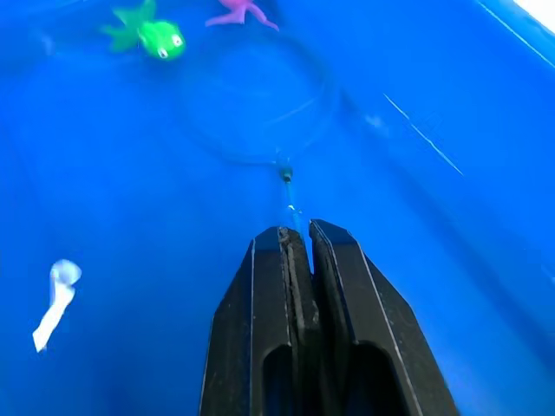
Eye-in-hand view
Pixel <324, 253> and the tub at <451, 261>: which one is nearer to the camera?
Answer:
pixel <324, 253>
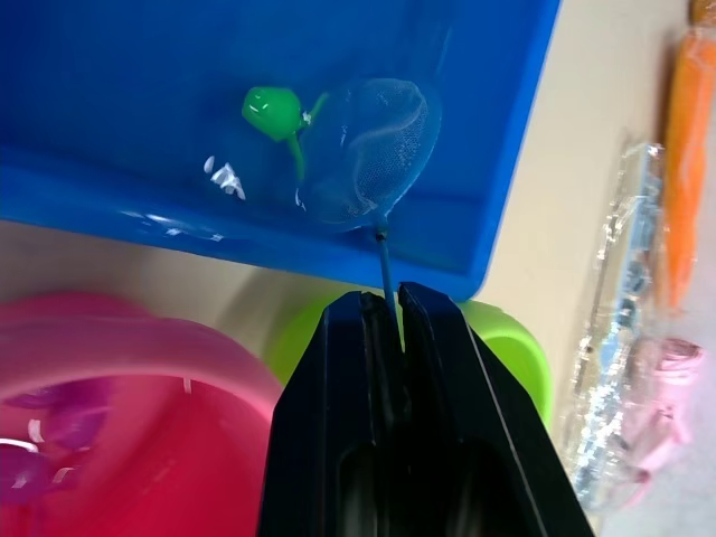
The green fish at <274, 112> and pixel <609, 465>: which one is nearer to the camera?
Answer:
the green fish at <274, 112>
